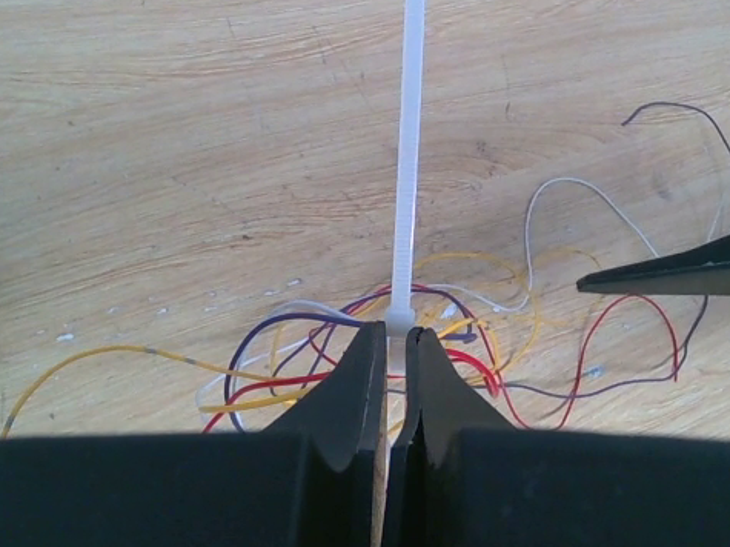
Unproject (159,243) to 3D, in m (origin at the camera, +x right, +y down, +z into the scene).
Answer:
(-0.124, -0.018, 0.370)

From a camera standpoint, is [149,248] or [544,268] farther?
[544,268]

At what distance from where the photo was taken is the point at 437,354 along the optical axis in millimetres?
119

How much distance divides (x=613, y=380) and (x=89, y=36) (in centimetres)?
42.6

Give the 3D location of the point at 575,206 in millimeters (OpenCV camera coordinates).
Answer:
(164, -52, 459)

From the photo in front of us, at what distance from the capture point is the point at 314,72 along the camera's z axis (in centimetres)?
43.0

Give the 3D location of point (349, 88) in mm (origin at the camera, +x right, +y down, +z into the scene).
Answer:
(-11, -134, 435)

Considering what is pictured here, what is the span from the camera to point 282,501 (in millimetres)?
34

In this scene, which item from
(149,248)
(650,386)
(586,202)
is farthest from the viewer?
(586,202)

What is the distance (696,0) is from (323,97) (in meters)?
0.401

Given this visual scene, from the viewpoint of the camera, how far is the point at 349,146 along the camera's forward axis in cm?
42.2

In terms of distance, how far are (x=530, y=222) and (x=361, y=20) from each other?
7.80 inches

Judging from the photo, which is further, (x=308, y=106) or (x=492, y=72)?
(x=492, y=72)

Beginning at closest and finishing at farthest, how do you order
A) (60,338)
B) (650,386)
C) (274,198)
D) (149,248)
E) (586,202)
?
(60,338), (149,248), (274,198), (650,386), (586,202)

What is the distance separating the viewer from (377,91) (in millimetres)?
440

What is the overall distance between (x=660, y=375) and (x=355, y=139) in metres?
0.285

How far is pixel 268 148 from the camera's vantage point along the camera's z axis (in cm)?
40.6

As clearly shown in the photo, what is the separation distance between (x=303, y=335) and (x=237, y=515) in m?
0.348

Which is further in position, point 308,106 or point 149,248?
point 308,106

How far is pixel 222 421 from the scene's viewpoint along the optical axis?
0.352 meters

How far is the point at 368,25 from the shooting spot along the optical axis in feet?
1.488

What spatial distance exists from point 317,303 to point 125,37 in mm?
216

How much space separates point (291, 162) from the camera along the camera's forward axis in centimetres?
40.7
